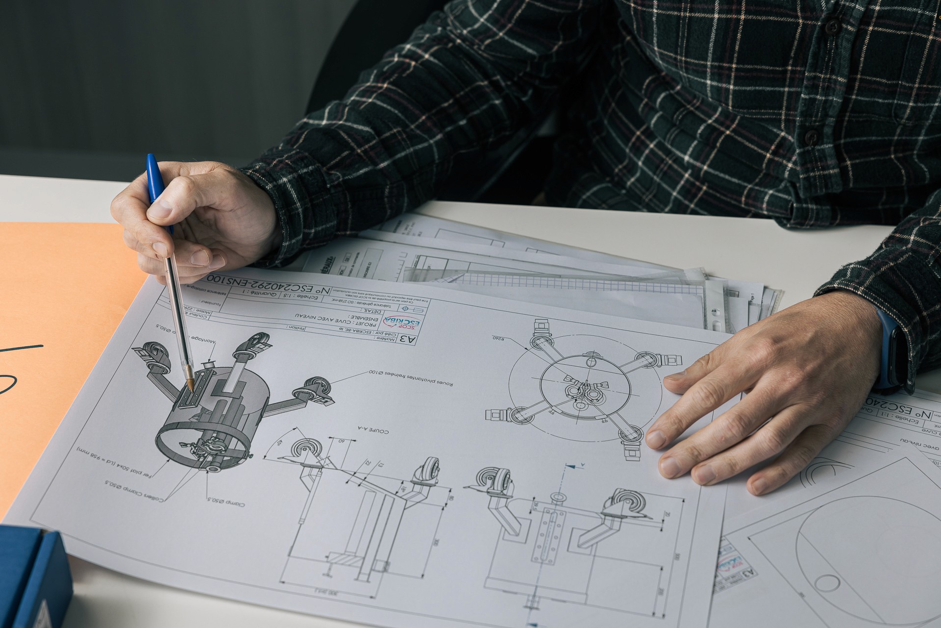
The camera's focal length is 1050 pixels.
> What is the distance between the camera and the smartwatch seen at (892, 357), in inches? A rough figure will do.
Around 23 in
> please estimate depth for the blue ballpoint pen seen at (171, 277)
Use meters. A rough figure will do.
Around 0.58 m
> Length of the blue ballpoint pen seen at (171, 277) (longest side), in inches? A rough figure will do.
Around 5 in
